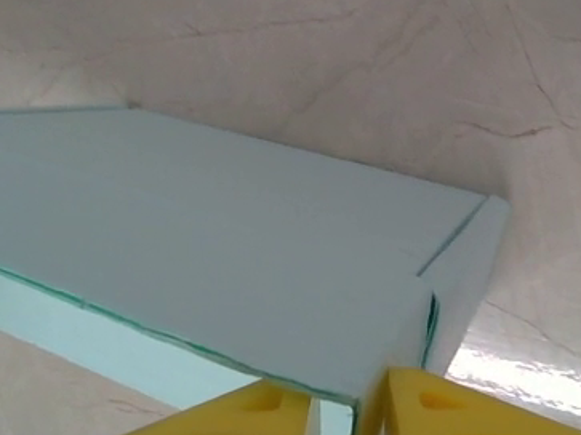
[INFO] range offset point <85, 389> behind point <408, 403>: 8 in
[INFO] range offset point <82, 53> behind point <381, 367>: 7 in
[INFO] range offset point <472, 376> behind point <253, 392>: 5 in
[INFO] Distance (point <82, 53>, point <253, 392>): 8 in
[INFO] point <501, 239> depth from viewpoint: 8 in
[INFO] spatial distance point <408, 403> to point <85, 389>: 10 in
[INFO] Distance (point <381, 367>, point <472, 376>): 6 in
